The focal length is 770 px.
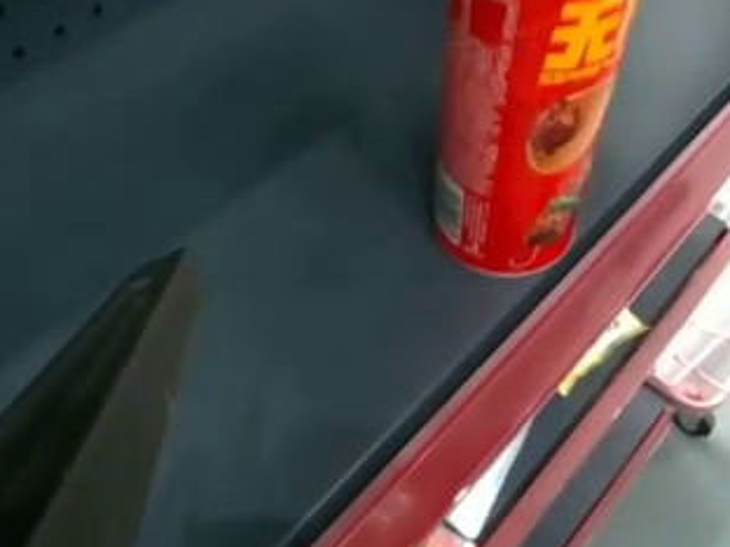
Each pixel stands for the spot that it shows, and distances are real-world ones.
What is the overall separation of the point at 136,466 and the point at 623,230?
30.3 cm

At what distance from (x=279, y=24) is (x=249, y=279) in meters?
0.19

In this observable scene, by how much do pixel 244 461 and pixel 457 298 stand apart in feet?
0.37

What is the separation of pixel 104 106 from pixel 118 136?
27 mm

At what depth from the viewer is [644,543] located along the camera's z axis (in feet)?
3.92

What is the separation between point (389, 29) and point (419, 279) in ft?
0.62

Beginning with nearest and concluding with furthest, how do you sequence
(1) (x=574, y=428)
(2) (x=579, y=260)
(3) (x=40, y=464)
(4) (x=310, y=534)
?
1. (3) (x=40, y=464)
2. (4) (x=310, y=534)
3. (2) (x=579, y=260)
4. (1) (x=574, y=428)

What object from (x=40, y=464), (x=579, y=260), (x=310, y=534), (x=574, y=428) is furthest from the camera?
(x=574, y=428)

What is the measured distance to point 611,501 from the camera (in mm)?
1127

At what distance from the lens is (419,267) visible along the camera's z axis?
34.8 cm

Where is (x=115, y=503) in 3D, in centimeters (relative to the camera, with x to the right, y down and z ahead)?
(-3.0, 2.8, 9.5)

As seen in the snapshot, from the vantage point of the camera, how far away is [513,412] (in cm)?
33.1

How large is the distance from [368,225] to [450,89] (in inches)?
3.33

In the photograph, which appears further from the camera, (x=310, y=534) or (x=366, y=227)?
(x=366, y=227)

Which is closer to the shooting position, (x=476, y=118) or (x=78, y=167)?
(x=476, y=118)

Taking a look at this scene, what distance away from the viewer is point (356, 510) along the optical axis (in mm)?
281

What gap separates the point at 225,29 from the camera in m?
0.47

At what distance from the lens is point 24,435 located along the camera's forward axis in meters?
0.09

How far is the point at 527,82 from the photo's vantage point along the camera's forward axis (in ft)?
0.90

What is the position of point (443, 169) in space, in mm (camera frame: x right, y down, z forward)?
(34, -44, 332)

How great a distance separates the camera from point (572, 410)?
758 millimetres

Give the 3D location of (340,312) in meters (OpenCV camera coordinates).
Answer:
(-0.010, 0.017, 0.335)

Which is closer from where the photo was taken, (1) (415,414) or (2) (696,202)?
(1) (415,414)
